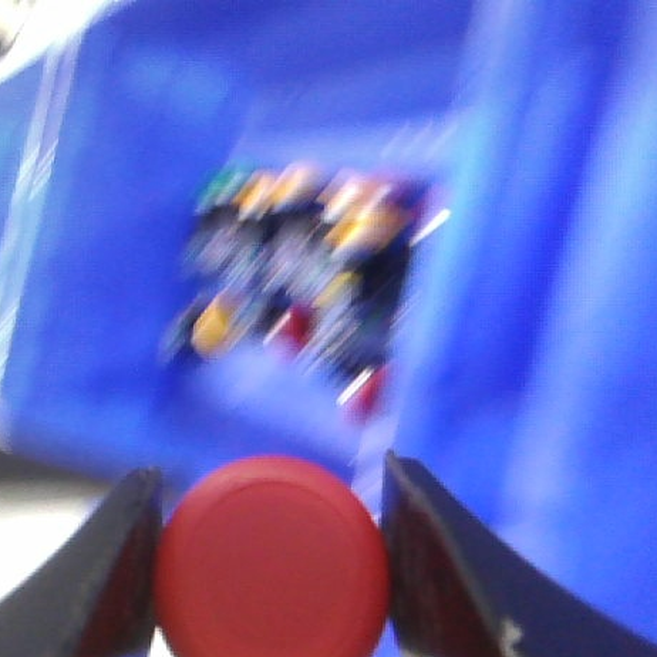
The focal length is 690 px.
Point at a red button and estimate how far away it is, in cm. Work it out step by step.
Location: (273, 568)
Opposite edges: (155, 569), (387, 569)
Apparent span = 387 - 155 = 232 px
True span ≈ 3.3 cm
Depth = focal length · true span / apparent span = 690 · 3.3 / 232 = 9.8 cm
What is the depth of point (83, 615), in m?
0.074
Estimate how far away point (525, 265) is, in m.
0.194
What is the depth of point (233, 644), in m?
0.092
